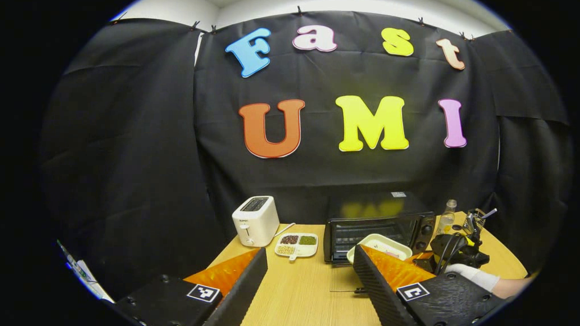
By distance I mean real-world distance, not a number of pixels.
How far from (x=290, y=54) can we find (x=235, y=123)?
1.557 feet

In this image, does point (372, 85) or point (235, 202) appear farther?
point (235, 202)

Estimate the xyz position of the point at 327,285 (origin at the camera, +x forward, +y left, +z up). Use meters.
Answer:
(0.374, -0.089, -0.372)

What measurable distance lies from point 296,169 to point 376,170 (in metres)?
0.358

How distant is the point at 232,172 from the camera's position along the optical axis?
32.53 inches

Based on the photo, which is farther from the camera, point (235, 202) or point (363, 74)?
point (235, 202)

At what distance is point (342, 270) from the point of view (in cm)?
42.6

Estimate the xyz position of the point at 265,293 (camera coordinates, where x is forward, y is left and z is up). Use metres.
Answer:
(0.360, 0.080, -0.388)

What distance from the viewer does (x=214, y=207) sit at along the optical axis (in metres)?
0.852

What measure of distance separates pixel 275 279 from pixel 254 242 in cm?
18.8

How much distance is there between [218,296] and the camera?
61 millimetres

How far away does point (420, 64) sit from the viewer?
619mm

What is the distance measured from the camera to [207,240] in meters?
0.769

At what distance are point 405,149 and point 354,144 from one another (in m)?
0.243

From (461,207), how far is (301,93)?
3.641 ft

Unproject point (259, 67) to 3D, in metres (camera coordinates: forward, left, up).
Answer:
(0.778, 0.164, 0.536)

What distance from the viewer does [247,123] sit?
806 mm

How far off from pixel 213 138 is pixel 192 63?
1.632ft

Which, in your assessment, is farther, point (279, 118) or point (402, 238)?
point (279, 118)

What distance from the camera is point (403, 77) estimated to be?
65.8 centimetres

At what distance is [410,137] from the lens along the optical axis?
692 mm
